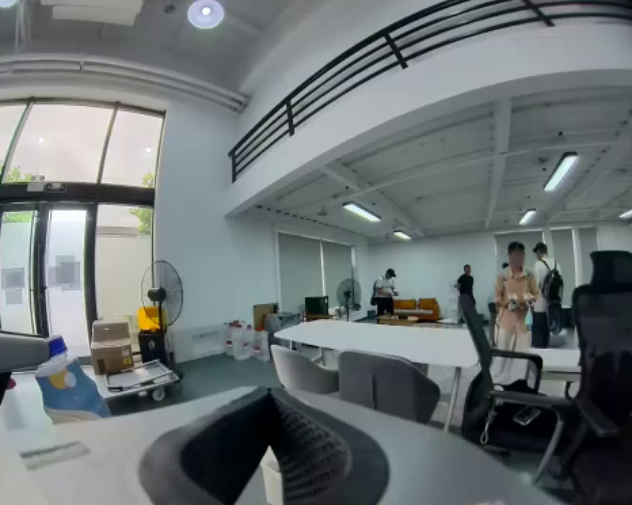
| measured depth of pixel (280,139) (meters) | 2.8 |
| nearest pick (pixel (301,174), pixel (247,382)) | pixel (247,382) |
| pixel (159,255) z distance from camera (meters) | 2.5 |
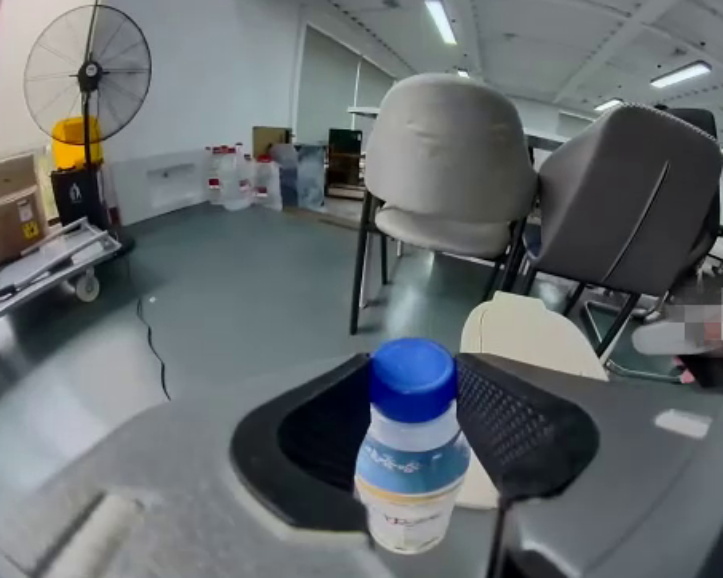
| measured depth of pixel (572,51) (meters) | 1.6 |
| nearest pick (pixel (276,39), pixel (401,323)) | pixel (401,323) |
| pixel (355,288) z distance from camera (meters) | 0.8 |
